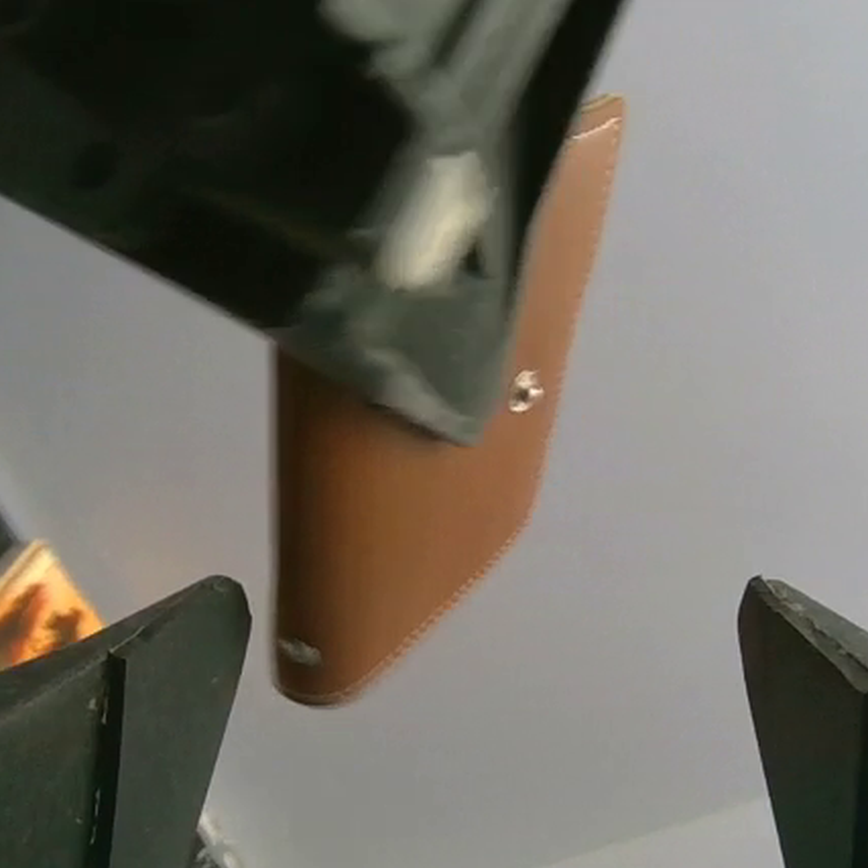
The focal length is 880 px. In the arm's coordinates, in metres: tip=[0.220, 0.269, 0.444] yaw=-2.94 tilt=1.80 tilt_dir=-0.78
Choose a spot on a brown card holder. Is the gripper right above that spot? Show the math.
Brown card holder: pixel (403, 505)
Going straight down, the gripper lands at: (358, 645)
Error right in the picture ~ -0.020 m, ignoring height (the point only appears right of the landing spot because of the viewpoint)
Error up in the picture ~ -0.003 m
Picture right, in the arm's axes = (cos(yaw), sin(yaw)) = (cos(-2.94), sin(-2.94)) = (-0.980, -0.200)
Picture up, in the arm's axes = (-sin(yaw), cos(yaw)) = (0.200, -0.980)
Move = error right * picture right + error up * picture up = -0.020 * (-0.980, -0.200) + (-0.003) * (0.200, -0.980) = (0.019, 0.007) m
New position = tip + move = (0.220, 0.269) + (0.019, 0.007) = (0.239, 0.276) m
Distance to move = sqrt(0.019**2 + 0.007**2) = 0.02025 m
Lined up (within 0.02 m)? 0.02025 >= 0.02, so no
